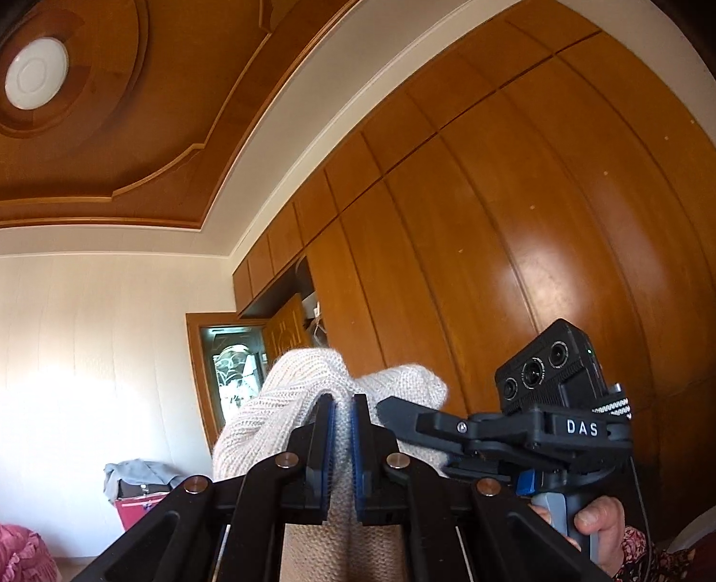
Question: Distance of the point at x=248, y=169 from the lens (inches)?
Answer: 76.5 inches.

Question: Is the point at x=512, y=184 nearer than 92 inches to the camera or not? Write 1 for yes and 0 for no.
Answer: 1

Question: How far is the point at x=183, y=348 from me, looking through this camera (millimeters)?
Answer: 2237 millimeters.

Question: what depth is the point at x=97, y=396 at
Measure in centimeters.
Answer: 151.0 centimeters.

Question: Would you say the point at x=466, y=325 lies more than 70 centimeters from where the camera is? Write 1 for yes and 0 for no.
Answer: 1

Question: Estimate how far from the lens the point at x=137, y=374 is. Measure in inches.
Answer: 72.6 inches.

